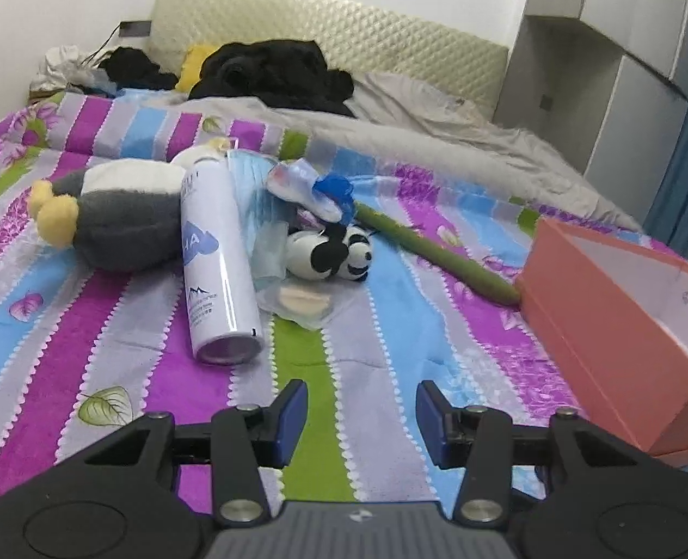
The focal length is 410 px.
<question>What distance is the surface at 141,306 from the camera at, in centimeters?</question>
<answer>Looks like 36.8 centimeters.</answer>
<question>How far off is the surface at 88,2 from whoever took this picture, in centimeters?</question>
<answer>It's 147.1 centimeters away.</answer>
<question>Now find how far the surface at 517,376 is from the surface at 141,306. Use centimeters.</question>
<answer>The distance is about 38.3 centimeters.</answer>
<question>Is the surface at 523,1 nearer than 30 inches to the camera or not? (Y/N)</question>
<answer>N</answer>
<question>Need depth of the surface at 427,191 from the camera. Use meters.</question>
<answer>The surface at 427,191 sits about 0.749 meters away.</answer>
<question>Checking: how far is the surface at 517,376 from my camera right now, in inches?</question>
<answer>Somewhere near 14.9 inches.</answer>
